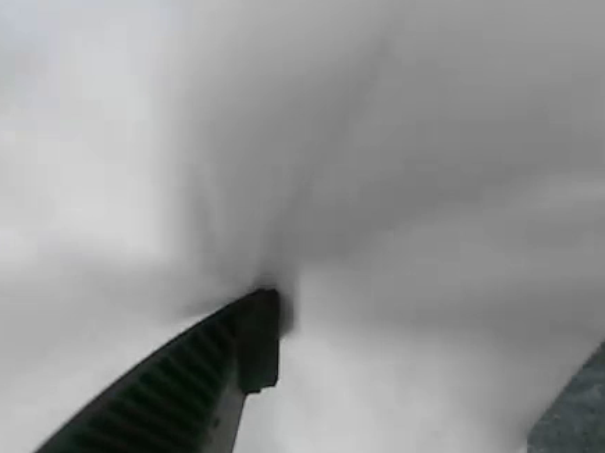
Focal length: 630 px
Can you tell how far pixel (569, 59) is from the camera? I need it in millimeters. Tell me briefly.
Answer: In this image, the depth of pixel (569, 59) is roughly 101mm.
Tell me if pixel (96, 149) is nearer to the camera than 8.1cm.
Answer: no
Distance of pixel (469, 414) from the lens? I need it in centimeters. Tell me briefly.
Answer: Pixel (469, 414) sits 13.2cm from the camera.
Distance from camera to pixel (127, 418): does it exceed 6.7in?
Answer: no
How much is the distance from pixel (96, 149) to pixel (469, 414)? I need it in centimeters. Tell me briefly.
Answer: Measured in 3D, the distance from pixel (96, 149) to pixel (469, 414) is 9.4cm.
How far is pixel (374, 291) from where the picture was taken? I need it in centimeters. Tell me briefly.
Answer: The range from the camera to pixel (374, 291) is 12.5cm.
